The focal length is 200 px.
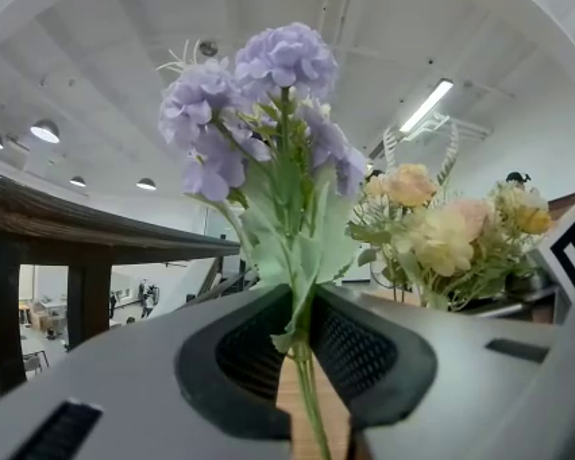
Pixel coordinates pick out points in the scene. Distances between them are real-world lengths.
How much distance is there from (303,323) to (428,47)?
3292 mm

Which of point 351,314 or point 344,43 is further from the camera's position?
point 344,43

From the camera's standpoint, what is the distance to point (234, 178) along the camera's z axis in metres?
0.106

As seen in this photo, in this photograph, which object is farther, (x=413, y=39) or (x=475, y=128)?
(x=475, y=128)

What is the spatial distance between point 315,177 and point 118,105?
5169 millimetres

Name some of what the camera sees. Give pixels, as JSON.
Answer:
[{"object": "purple blooms", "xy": [204, 100]}]

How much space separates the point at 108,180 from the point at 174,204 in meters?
2.443

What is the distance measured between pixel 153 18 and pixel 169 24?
0.771ft

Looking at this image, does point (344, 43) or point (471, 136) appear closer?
point (344, 43)

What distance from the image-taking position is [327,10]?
4.412ft

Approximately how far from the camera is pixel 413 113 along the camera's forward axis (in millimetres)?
2363

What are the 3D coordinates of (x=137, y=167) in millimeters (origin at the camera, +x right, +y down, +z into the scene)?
(-4544, -1676, 5107)

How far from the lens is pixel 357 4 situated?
4.045 feet

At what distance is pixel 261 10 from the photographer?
1.433 metres

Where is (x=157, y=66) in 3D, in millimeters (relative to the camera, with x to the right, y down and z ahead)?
(-2087, -2432, 2198)

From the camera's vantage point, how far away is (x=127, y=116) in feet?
11.020

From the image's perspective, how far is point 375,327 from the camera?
75mm

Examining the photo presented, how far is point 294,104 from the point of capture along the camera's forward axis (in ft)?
0.312
